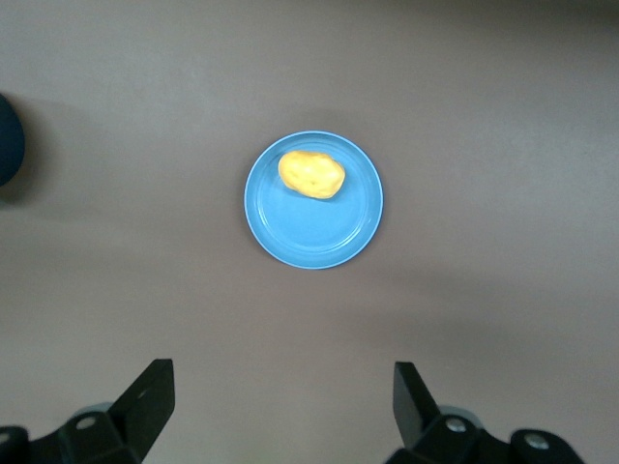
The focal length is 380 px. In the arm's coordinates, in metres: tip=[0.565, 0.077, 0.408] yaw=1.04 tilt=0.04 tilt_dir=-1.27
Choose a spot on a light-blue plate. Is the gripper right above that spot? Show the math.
Light-blue plate: pixel (308, 232)
Where the gripper would land: (309, 234)
Gap right in the image ≈ -0.003 m
Gap up in the image ≈ 0.003 m
Image right, in the arm's axes = (cos(yaw), sin(yaw)) = (cos(1.04), sin(1.04)) = (0.506, 0.862)
Image up, in the arm's axes = (-sin(yaw), cos(yaw)) = (-0.862, 0.506)
Move = gap right × image right + gap up × image up = -0.003 × (0.506, 0.862) + 0.003 × (-0.862, 0.506) = (-0.004, -0.001) m
Target = tip + move = (0.565, 0.077) + (-0.004, -0.001) = (0.561, 0.076) m
Distance to move = √((-0.004)² + (-0.001)²) = 0.004 m
Lined up (within 0.02 m)? 0.004 < 0.02, so yes
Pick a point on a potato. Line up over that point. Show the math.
Potato: pixel (310, 173)
Where the gripper would land: (309, 234)
Gap right in the image ≈ 0.004 m
Gap up in the image ≈ 0.088 m
Image right, in the arm's axes = (cos(yaw), sin(yaw)) = (cos(1.04), sin(1.04)) = (0.506, 0.862)
Image up, in the arm's axes = (-sin(yaw), cos(yaw)) = (-0.862, 0.506)
Move = gap right × image right + gap up × image up = 0.004 × (0.506, 0.862) + 0.088 × (-0.862, 0.506) = (-0.074, 0.048) m
Target = tip + move = (0.565, 0.077) + (-0.074, 0.048) = (0.491, 0.125) m
Distance to move = √((-0.074)² + 0.048²) = 0.088 m
Already lined up (within 0.02 m)? 0.088 ≥ 0.02, so no
